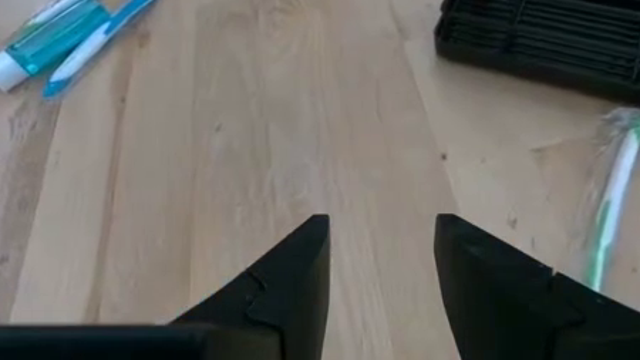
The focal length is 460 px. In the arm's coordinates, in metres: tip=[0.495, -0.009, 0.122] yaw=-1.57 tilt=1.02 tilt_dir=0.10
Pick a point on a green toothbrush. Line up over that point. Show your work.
Green toothbrush: at (613, 192)
Where the gripper would land: (401, 353)
Gap right in the image ≈ 0.109 m
Gap up in the image ≈ 0.068 m
Image right, in the arm's axes = (cos(yaw), sin(yaw)) = (cos(-1.57), sin(-1.57)) = (0.001, -1.000)
Image up, in the arm's axes = (-sin(yaw), cos(yaw)) = (1.000, 0.001)
Move = gap right × image right + gap up × image up = 0.109 × (0.001, -1.000) + 0.068 × (1.000, 0.001) = (0.068, -0.109) m
Goal = tip + move = (0.495, -0.009) + (0.068, -0.109) = (0.563, -0.118) m
Length of the move = √(0.068² + (-0.109)²) = 0.128 m
Lined up before the move (within 0.02 m)? 0.128 ≥ 0.02, so no
